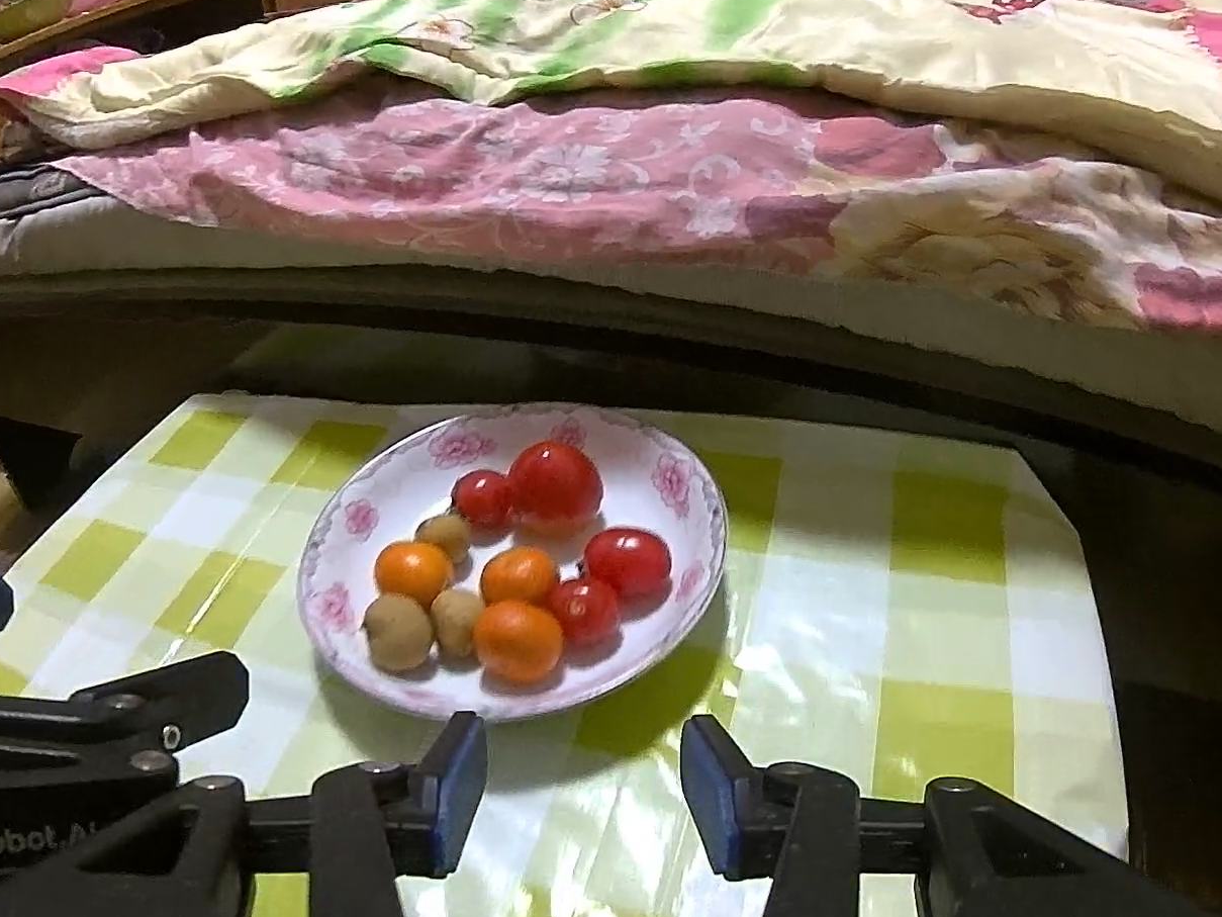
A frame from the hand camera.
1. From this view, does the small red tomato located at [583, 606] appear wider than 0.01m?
Yes
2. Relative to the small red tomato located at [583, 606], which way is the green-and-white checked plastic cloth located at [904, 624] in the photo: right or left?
Right
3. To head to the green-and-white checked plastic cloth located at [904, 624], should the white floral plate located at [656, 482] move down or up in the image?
Down
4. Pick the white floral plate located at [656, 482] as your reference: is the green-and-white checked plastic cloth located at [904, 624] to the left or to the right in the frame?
Right
